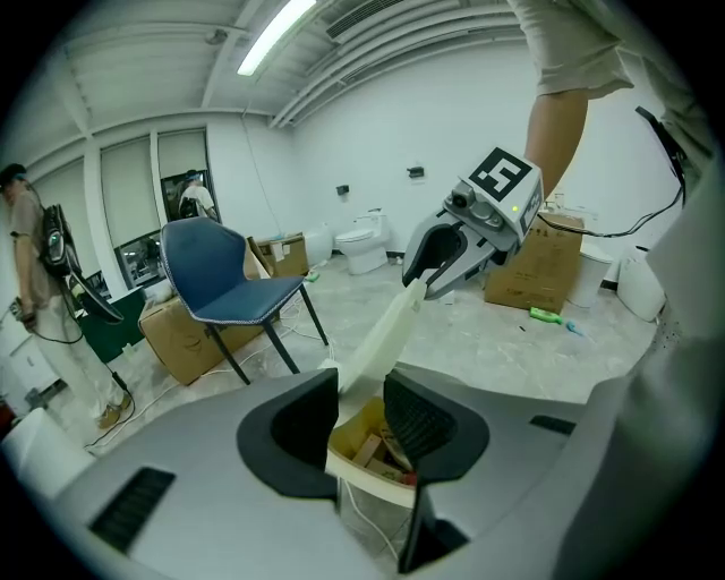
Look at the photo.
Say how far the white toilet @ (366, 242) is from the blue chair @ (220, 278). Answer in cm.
Approximately 149.1 centimeters.

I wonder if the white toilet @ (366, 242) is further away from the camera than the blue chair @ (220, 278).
Yes.

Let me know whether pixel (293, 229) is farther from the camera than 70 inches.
Yes.

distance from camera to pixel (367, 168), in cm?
Approximately 214.1 centimeters.

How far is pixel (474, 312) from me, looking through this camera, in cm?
Approximately 107.8 centimeters.

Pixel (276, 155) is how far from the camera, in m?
Approximately 2.496 meters.

